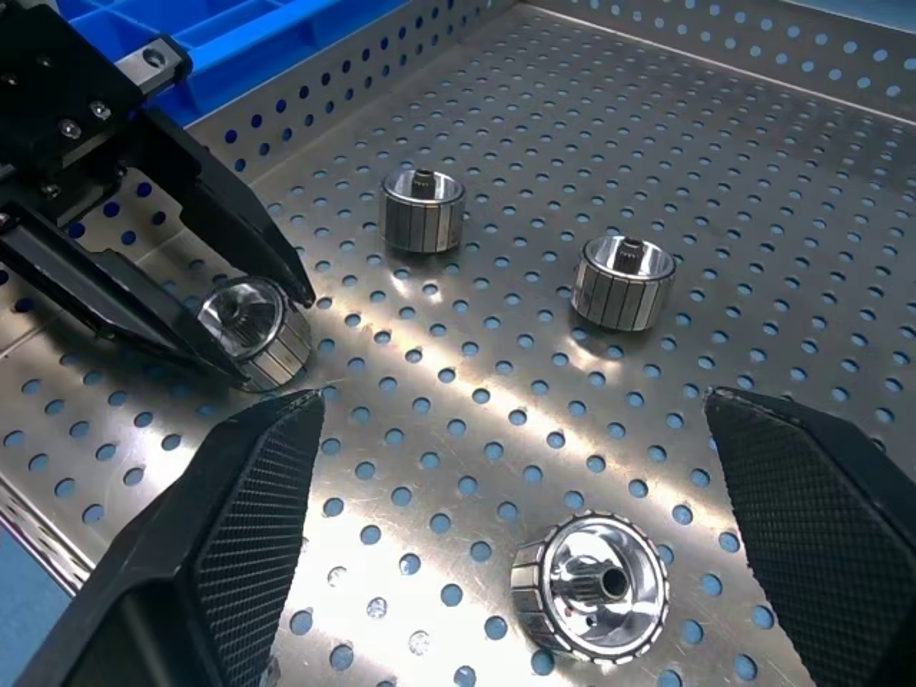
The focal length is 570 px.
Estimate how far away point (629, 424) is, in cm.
21.6
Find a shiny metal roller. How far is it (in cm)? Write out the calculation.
Location: (255, 322)
Edge pixels: (229, 282), (291, 380)
Size in the image = √((291 − 229)² + (380 − 282)²) = 116 px
True size ≈ 4.5 cm
Depth = focal length × true size ÷ size in the image = 570 × 4.5 ÷ 116 = 22.1 cm
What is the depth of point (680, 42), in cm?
38.7
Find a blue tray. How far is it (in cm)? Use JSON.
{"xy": [239, 42], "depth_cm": 25.8}
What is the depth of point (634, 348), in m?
0.239
